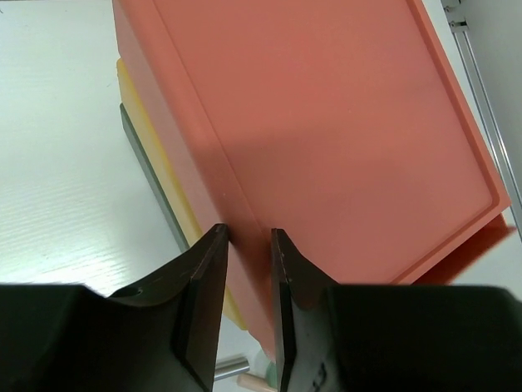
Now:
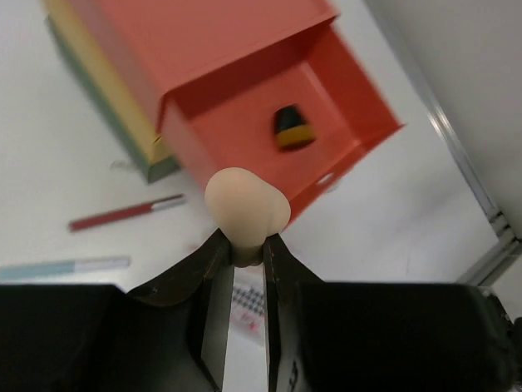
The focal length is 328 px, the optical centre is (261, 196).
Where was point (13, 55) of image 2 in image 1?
[74, 123]
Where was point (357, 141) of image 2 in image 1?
hidden
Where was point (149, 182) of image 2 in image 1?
hidden
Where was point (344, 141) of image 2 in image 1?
hidden
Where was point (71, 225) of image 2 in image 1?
hidden
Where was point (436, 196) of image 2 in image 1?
hidden
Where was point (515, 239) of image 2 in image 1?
out of view
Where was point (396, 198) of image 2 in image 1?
hidden
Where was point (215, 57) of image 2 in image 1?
hidden
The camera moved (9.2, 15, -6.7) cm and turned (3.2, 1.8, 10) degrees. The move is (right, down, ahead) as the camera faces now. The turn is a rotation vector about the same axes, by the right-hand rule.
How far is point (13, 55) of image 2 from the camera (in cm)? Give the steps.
In image 1: (74, 123)
Lens distortion: small
With the camera's turn undone = (74, 123) rotated by (-3.2, -1.8, -10) degrees = (53, 175)
Parallax in y = 175 - 55 = 120 px
Pixels from centre = 175 - 196 = -21 px
Depth = (focal length · move down - pixels from centre · move ahead) / parallax = (328 · 15 - (-21) · (-6.7)) / 120 = (4920 - 140.7) / 120 = 4779.3 / 120 = 39.8 cm
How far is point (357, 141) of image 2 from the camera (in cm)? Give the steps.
In image 1: hidden, so can't triangulate
Depth by eye ≈ 34.8 cm
